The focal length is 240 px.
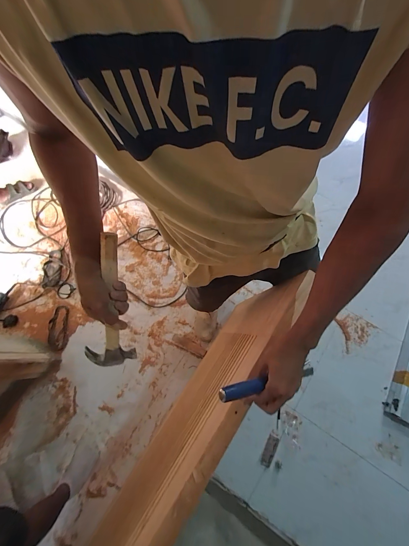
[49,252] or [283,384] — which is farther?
[49,252]

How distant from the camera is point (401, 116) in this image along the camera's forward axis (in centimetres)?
22.7

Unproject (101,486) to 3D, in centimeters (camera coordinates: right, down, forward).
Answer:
(-45.9, 95.2, 107.4)

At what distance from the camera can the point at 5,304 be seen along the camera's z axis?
132.4 centimetres

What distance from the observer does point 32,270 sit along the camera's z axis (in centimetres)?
139.4

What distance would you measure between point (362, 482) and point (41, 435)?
1.437 meters

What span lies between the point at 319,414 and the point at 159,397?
77.0 centimetres

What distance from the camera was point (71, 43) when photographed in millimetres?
163

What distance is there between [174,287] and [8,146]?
4.810ft

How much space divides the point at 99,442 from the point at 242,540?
698 millimetres

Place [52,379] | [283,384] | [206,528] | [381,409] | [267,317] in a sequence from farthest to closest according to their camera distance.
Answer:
[52,379], [381,409], [206,528], [267,317], [283,384]

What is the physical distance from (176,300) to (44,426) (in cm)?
85.4

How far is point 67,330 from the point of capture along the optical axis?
1288 millimetres

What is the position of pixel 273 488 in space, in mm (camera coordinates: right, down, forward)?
(299, 930, 1031)

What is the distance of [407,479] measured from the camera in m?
1.011

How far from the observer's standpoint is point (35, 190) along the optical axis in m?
1.532

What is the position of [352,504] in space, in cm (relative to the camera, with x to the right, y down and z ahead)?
(61.2, 95.8, 98.4)

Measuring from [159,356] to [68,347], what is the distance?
484 mm

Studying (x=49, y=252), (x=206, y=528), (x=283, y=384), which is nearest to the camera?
(x=283, y=384)

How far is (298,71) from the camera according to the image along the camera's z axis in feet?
0.605

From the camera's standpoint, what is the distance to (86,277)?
0.423 meters

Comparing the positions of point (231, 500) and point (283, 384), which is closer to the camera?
point (283, 384)
